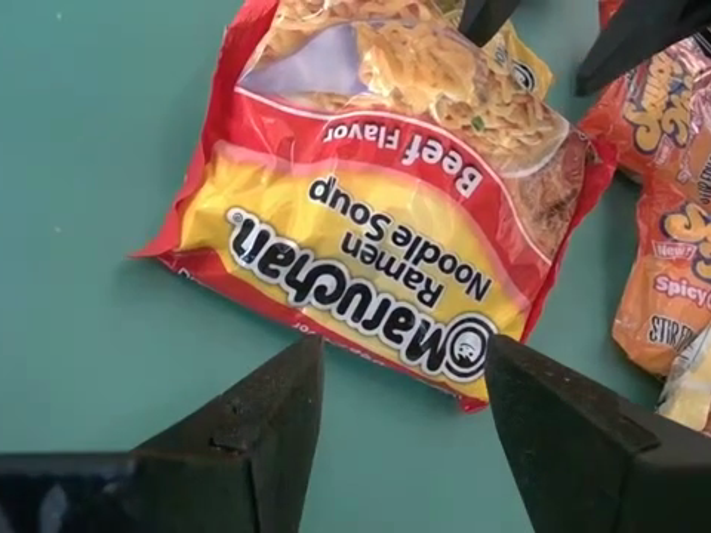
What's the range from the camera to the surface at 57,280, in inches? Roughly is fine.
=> 5
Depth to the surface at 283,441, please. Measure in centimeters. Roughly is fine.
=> 7
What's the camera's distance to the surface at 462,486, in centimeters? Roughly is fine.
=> 17
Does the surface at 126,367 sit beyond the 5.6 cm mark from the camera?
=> yes
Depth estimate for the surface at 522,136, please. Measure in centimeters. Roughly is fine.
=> 16
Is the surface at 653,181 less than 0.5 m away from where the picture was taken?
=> yes
